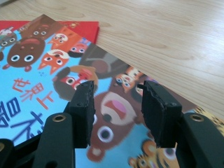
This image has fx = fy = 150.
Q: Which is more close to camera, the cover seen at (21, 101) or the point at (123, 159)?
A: The point at (123, 159)
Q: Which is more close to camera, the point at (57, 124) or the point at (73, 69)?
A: The point at (57, 124)
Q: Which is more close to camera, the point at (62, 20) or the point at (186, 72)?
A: The point at (186, 72)
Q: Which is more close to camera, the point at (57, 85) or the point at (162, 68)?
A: The point at (57, 85)
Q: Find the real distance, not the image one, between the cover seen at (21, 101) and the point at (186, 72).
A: About 16.9 centimeters
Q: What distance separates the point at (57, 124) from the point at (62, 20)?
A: About 21.6 centimeters
